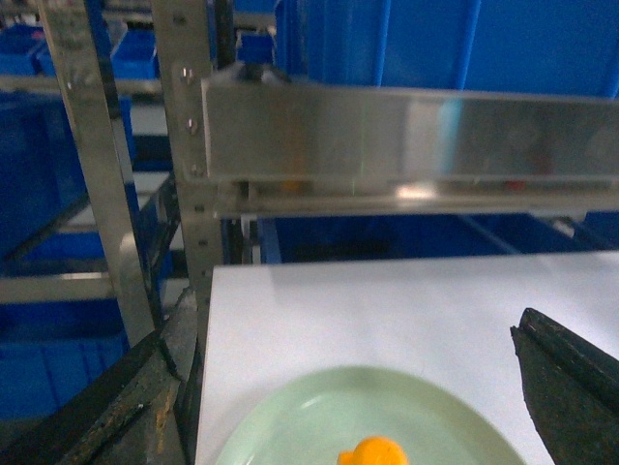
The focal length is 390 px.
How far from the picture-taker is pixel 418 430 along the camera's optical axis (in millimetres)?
252

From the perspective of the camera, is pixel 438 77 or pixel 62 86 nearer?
pixel 438 77

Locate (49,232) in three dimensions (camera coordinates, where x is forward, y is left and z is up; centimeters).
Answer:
(59.7, 41.4, 1.3)

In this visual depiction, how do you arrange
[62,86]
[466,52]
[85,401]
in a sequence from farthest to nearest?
[62,86], [466,52], [85,401]

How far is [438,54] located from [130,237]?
0.363 m

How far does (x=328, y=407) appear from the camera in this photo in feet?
0.850

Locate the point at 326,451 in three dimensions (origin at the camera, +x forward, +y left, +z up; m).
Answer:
(0.236, -0.005, -0.129)

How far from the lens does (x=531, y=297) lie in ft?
1.269

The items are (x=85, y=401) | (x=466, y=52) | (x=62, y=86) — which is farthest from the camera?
(x=62, y=86)

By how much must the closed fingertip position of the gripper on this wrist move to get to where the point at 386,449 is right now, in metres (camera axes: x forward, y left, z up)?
(0.089, -0.025, -0.079)

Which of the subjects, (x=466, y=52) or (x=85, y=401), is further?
(x=466, y=52)

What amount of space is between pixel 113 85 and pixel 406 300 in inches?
13.93

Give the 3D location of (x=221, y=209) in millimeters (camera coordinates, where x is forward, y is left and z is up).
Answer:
(328, 81, 27)

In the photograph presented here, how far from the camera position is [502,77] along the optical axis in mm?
300

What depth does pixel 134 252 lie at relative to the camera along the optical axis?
45.0 centimetres

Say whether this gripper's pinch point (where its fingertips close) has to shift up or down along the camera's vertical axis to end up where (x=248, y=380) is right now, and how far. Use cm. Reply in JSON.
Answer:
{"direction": "down", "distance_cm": 7.8}

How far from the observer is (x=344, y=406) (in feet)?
0.858

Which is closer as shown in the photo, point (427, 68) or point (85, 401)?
point (85, 401)

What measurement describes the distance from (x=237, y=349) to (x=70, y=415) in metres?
0.247

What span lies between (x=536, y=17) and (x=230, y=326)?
0.335 metres

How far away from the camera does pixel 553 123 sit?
0.318 m

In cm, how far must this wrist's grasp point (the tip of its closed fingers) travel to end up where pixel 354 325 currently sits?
24.4

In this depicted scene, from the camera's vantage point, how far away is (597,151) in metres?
0.340

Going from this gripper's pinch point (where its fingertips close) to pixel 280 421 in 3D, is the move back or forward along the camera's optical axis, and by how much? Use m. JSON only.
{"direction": "forward", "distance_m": 0.145}

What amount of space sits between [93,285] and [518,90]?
1.610ft

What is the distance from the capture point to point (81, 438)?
6.2cm
